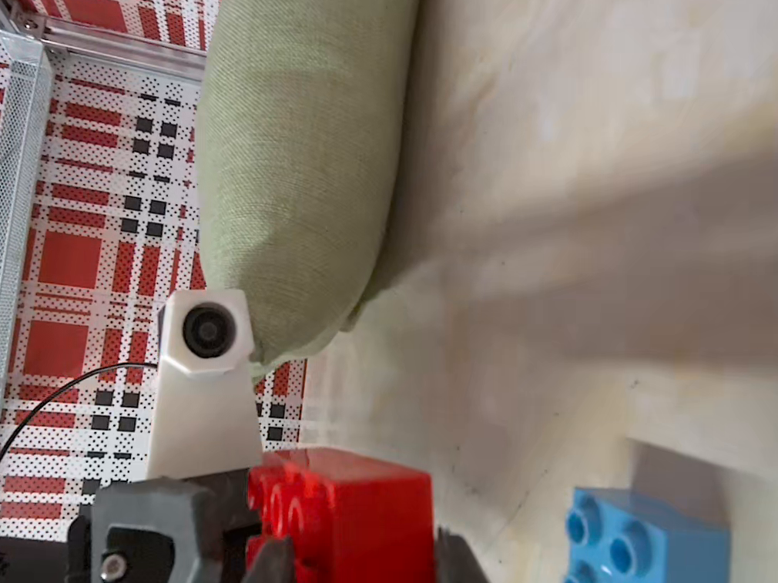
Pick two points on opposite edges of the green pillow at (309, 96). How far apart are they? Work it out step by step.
Actual span: about 13.0 cm
Opposite edges: (203, 83), (402, 108)
Span in the image = sqrt((402 - 203)^2 + (108 - 83)^2) = 201 px
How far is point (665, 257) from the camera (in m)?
0.150
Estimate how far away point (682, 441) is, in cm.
13.7
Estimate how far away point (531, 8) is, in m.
0.239
